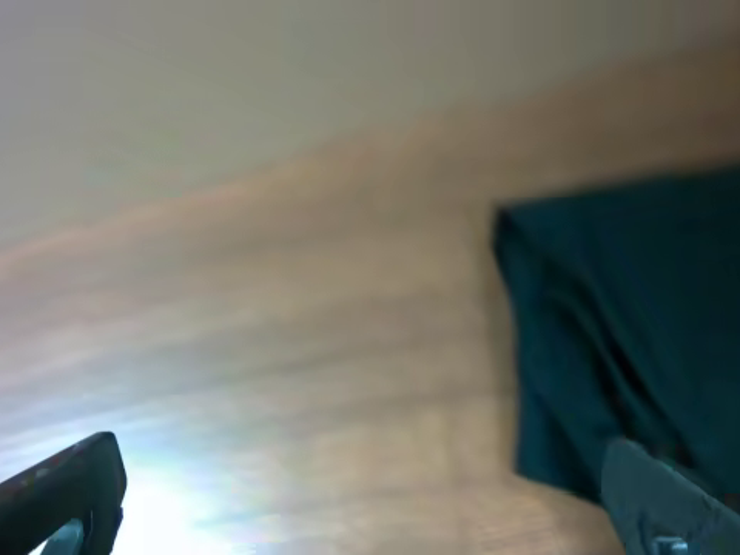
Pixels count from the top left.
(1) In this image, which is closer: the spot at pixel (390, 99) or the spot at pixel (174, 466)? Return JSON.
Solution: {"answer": "spot at pixel (174, 466)"}
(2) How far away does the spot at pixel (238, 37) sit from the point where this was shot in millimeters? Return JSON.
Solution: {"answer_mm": 409}
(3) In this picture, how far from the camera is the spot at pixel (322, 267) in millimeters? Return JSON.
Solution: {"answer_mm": 437}
